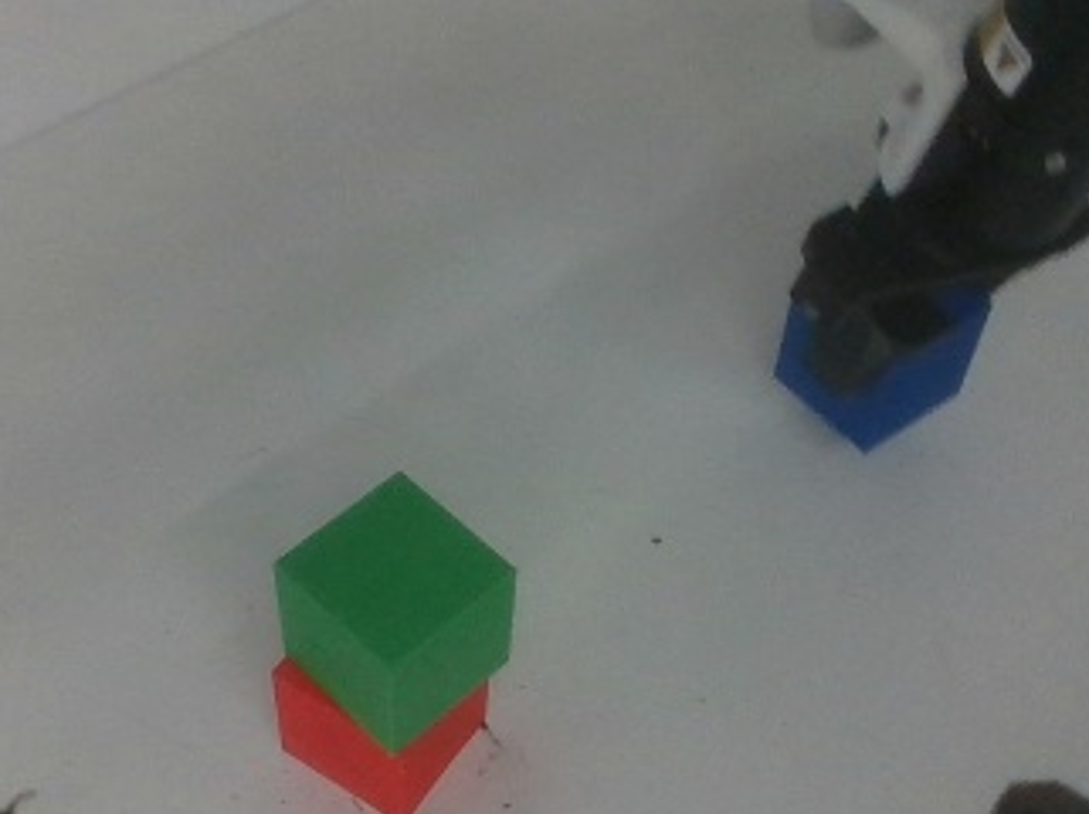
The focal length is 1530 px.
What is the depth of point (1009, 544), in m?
0.559
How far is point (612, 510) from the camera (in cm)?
56.8
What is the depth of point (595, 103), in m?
0.700
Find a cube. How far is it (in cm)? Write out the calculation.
Position in the image: (398, 588)
Edge pixels: (318, 685), (470, 534)
Apparent size = √((470 − 318)² + (685 − 534)²) = 214 px
True size ≈ 6.5 cm
Distance from the camera = focal length × true size / apparent size = 1530 × 6.5 / 214 = 46.5 cm
